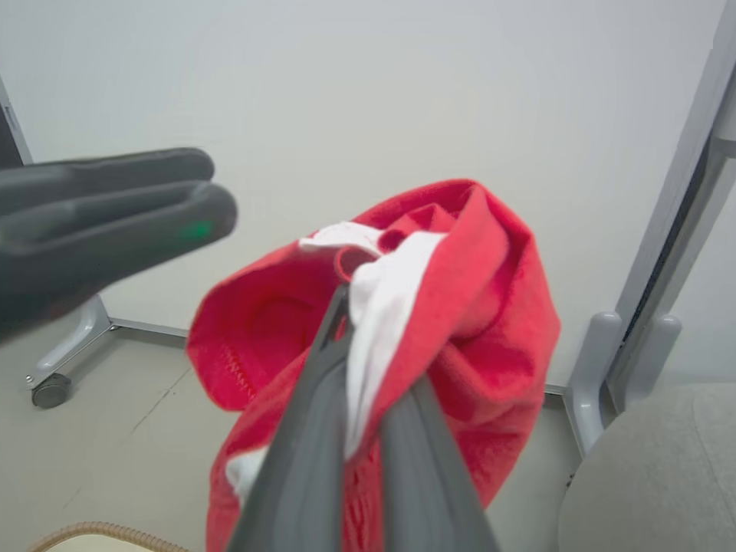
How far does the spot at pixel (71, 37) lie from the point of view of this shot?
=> about 19.6 inches
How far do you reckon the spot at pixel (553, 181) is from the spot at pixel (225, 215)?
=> about 18.8 inches
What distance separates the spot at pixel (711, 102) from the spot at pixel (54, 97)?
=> about 34.3 inches
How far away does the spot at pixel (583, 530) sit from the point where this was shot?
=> about 13.3 inches
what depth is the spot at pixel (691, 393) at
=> about 12.1 inches
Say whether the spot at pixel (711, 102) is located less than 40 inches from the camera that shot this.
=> yep
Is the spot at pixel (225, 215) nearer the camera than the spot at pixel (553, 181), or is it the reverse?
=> the spot at pixel (225, 215)
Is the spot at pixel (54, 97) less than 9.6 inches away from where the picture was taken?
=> nope
